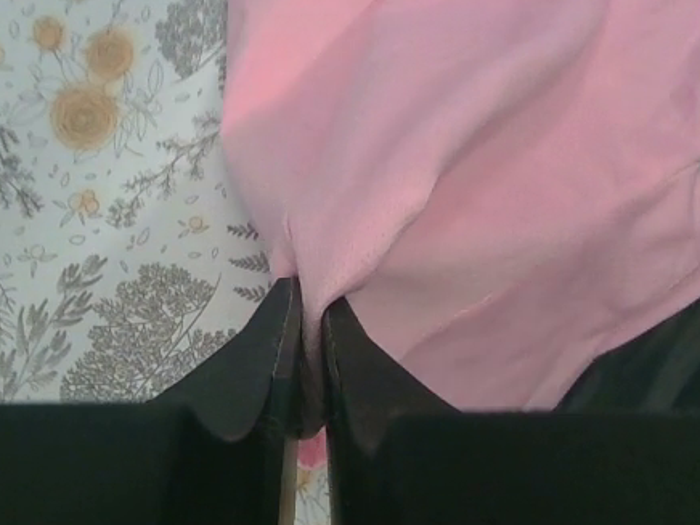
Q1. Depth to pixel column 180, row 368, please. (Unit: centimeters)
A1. around 37.4 cm

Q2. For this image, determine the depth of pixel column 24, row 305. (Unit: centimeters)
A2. around 36.0 cm

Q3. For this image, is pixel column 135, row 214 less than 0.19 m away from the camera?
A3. no

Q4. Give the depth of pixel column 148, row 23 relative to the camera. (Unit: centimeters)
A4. around 37.0 cm

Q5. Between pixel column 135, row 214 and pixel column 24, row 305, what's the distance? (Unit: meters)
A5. around 0.083 m

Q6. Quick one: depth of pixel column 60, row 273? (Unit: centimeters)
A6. around 36.3 cm

